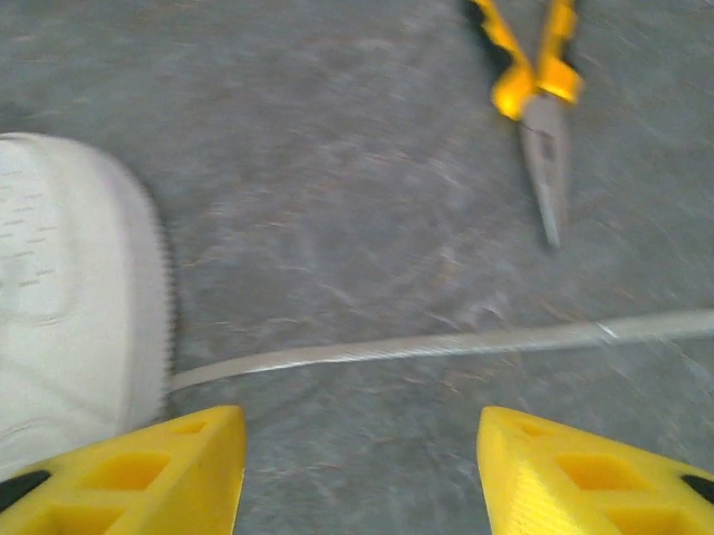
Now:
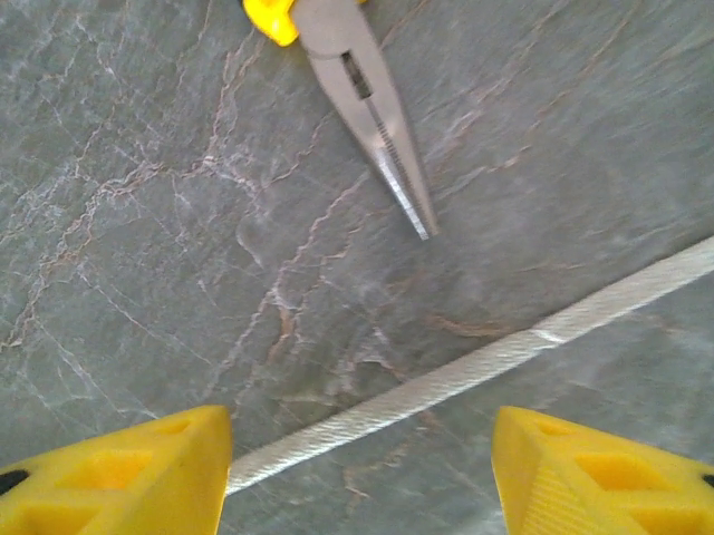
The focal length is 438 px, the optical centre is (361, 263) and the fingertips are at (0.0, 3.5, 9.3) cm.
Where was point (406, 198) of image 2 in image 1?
[551, 222]
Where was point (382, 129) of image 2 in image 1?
[549, 180]
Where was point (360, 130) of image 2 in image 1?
[538, 176]
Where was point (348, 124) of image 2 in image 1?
[530, 171]
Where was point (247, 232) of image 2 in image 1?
[443, 209]
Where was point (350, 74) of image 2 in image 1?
[543, 144]
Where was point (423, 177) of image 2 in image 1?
[563, 215]
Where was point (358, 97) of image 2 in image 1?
[543, 158]
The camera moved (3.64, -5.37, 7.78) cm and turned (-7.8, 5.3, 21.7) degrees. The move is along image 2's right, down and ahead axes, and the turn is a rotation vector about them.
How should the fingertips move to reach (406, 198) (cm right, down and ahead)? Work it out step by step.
Match in image 1: (551, 222)
Lens distortion: small
With the camera's turn undone = (551, 222) rotated by (7.8, -5.3, -21.7) degrees = (471, 104)
Shift in y = 104 − 198 = -94 px
Pixels from centre = 104 − 263 = -159 px
Depth = (focal length × move down − pixels from centre × move ahead) / shift = (438 × (-5.37) − (-159) × 7.78) / (-94) = (-2352.06 − (-1237.02)) / (-94) = -1115.04 / (-94) = 11.9 cm
Right of the camera = (x − centre x) × depth / focal length = (406 − 361) × 11.9 / 438 = 1.2 cm
Down from the camera = (y − centre y) × depth / focal length = (198 − 263) × 11.9 / 438 = -1.8 cm
From the fingertips = (right, down, depth) − fingertips = (1.2, -1.8, 11.9) − (0.0, 3.5, 9.3) = (1.2, -5.3, 2.6) cm
Between the fingers? no
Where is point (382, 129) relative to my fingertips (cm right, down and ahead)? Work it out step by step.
Match in image 1: (549, 180)
Lens distortion: small
With the camera's turn undone = (549, 180) rotated by (7.8, -5.3, -21.7) degrees = (456, 63)
Shift in x = 456 − 382 = 74 px
Pixels from centre = 456 − 361 = 95 px
Depth = (focal length × move right − pixels from centre × move ahead) / shift = (438 × 3.64 − 95 × 7.78) / 74 = (1594.32 − 739.1) / 74 = 855.22 / 74 = 11.6 cm
Right of the camera = (x − centre x) × depth / focal length = (382 − 361) × 11.6 / 438 = 0.6 cm
Down from the camera = (y − centre y) × depth / focal length = (129 − 263) × 11.6 / 438 = -3.5 cm
From the fingertips = (right, down, depth) − fingertips = (0.6, -3.5, 11.6) − (0.0, 3.5, 9.3) = (0.6, -7.0, 2.3) cm
Between the fingers? no
